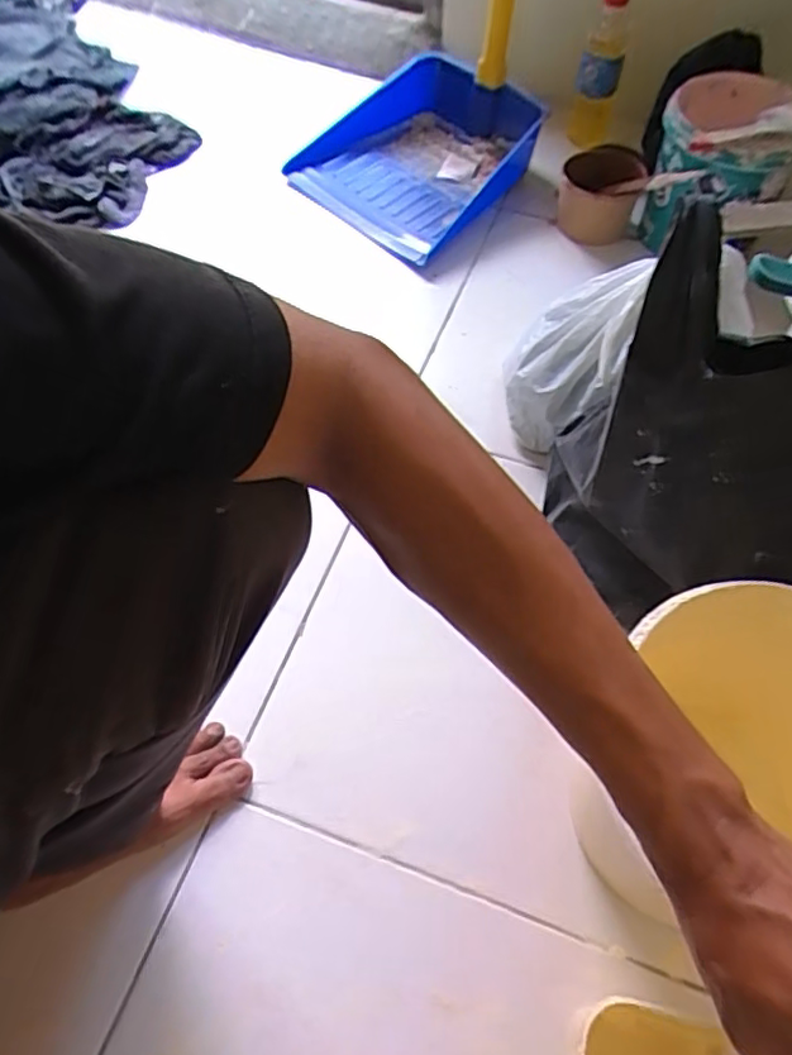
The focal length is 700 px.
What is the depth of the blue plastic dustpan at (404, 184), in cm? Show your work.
Endpoints: (350, 226), (507, 83)
Real size ≈ 29.3 cm
Size in the image = √((507 - 350)² + (226 - 83)²) = 212 px
Distance from the camera = focal length · real size / size in the image = 700 · 29.3 / 212 = 96.7 cm
